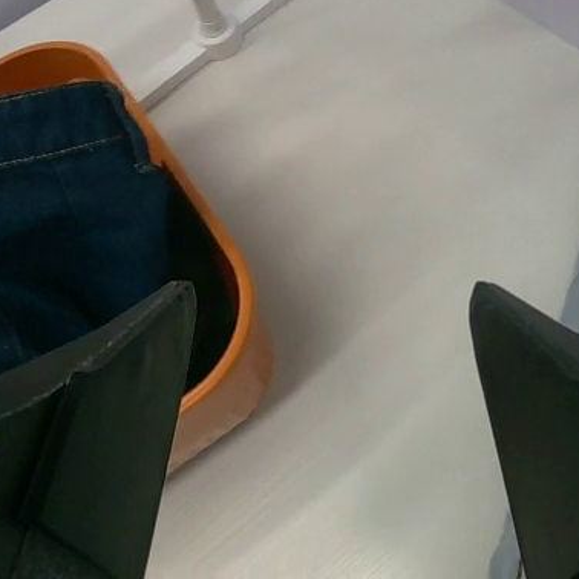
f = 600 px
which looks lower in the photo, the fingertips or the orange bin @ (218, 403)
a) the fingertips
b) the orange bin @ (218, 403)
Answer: b
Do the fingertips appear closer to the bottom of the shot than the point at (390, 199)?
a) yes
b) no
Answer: a
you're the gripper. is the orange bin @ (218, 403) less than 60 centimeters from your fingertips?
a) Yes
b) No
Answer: a
